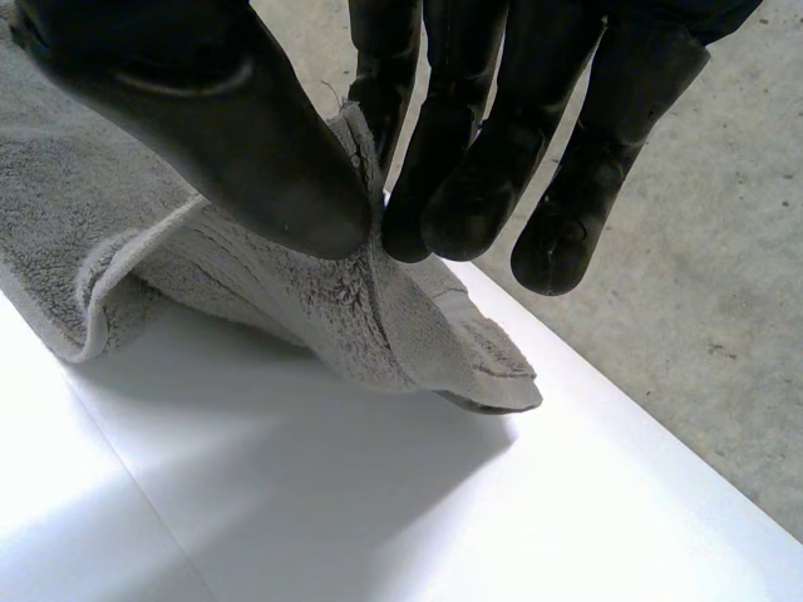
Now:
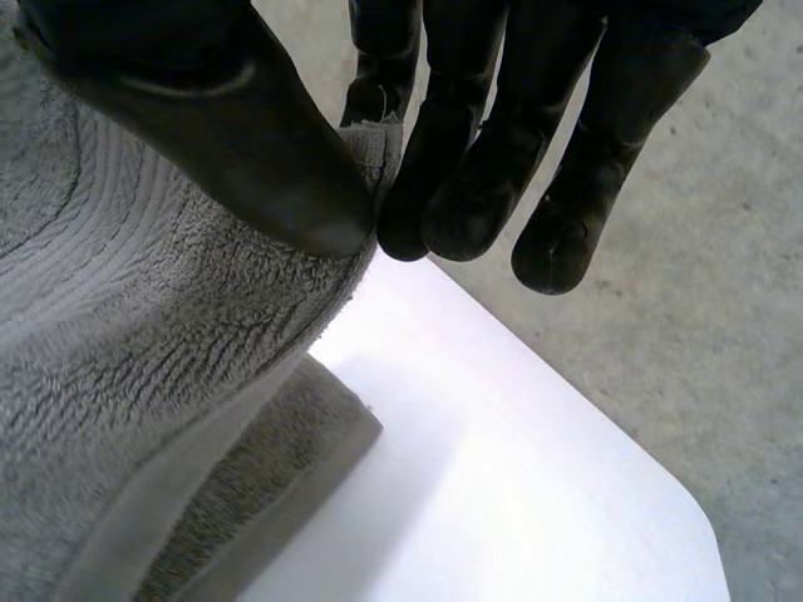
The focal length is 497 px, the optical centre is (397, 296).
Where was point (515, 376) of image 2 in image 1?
[639, 434]
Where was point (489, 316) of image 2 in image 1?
[601, 375]
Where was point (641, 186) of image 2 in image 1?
[755, 254]
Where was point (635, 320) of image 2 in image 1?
[752, 382]
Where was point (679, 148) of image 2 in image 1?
[793, 220]
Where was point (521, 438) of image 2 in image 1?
[663, 493]
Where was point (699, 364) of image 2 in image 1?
out of view
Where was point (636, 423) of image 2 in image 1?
[757, 486]
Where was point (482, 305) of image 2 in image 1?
[591, 364]
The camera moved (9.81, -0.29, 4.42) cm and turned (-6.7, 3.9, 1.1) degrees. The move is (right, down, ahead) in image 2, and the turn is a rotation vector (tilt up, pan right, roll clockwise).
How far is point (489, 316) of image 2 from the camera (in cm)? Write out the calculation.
In image 1: (601, 375)
Lens distortion: small
With the camera's turn undone = (601, 375) rotated by (6.7, -3.9, -1.1) degrees = (561, 312)
Shift in x = 561 - 489 = 72 px
Pixels from centre = 561 - 397 = 164 px
Depth = (focal length * move right - pixels from centre * move ahead) / shift = (497 * 9.81 - 164 * 4.42) / 72 = (4875.57 - 724.88) / 72 = 4150.69 / 72 = 57.6 cm
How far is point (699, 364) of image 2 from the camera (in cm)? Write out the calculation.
In image 1: out of view, so can't triangulate
Depth ≈ 50.2 cm
